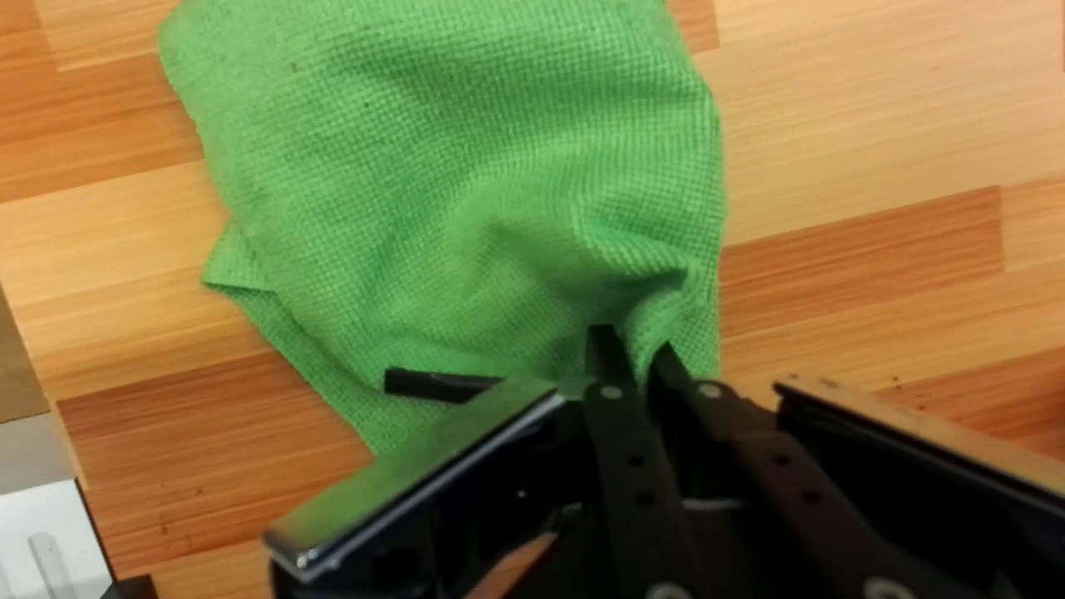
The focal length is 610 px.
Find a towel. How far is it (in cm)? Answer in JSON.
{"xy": [399, 167], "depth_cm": 16.9}
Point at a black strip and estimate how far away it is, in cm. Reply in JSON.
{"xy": [437, 385], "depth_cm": 17.3}
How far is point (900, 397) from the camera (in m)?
0.21
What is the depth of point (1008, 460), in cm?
9.6
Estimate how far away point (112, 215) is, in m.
0.18
